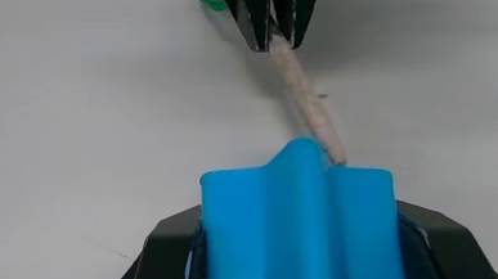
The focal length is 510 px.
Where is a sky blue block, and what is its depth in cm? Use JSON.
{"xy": [304, 269], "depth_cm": 6.9}
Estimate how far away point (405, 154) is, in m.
0.106
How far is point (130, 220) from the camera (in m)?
0.101
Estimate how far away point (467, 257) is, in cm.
7.0
